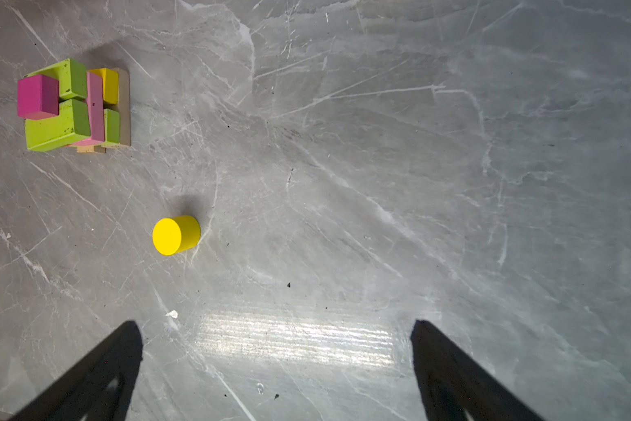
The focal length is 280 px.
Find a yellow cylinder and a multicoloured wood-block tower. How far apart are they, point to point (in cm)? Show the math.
Yellow cylinder: at (176, 232), depth ~ 23.6 cm
Multicoloured wood-block tower: at (73, 101), depth ~ 23.9 cm
Difference across the image ~ 13.9 cm
Depth difference = 23.9 - 23.6 = 0.3 cm
Straight-line distance = sqrt(difference across the image**2 + depth difference**2) = sqrt(13.9**2 + 0.3**2) = 13.9 cm
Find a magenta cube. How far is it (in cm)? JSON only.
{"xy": [37, 87], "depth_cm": 22.9}
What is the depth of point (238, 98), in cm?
25.8
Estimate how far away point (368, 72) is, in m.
0.225
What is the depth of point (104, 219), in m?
0.297
